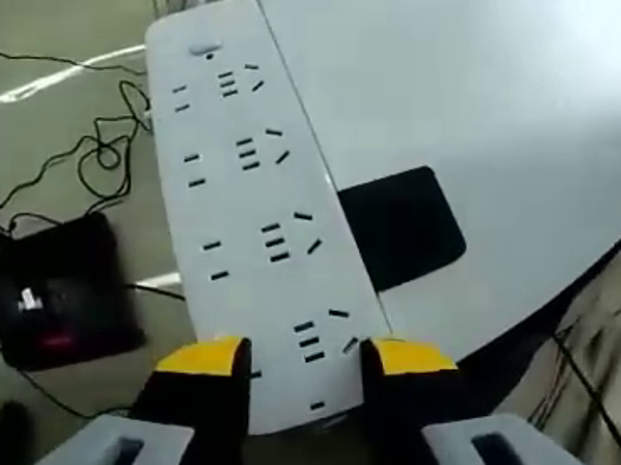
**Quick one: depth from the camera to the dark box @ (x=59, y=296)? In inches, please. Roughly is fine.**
Estimated at 29 inches.

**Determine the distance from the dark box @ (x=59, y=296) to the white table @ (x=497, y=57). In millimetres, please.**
Looks like 995 millimetres.

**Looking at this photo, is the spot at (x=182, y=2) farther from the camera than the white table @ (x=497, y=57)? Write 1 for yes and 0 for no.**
1

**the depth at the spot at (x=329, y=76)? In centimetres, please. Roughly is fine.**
19 centimetres or so.

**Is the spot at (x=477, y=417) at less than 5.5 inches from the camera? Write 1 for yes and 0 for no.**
1

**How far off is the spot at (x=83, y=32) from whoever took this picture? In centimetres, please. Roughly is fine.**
About 106 centimetres.

